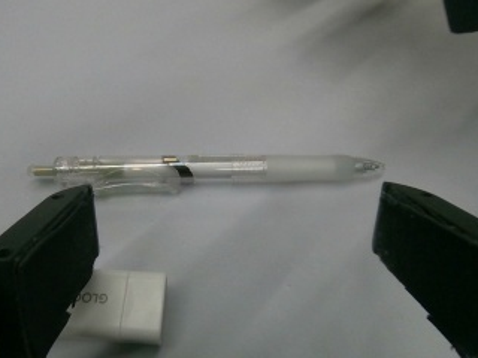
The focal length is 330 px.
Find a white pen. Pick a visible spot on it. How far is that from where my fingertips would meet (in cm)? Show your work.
Where the fingertips would meet: pixel (229, 200), depth ~ 11.4 cm
White pen: pixel (117, 175), depth ~ 13.3 cm
Ahead = object depth - fingertip depth = 13.3 - 11.4 = 1.9 cm
Right of the fingertips ~ -4.4 cm
Down from the fingertips ~ -0.9 cm
Distance = sqrt(ahead**2 + right**2 + down**2) = sqrt(1.9**2 + (-4.4)**2 + (-0.9)**2) = 4.9 cm
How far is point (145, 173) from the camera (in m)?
0.14
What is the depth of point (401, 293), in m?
0.12
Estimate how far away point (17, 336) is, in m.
0.06
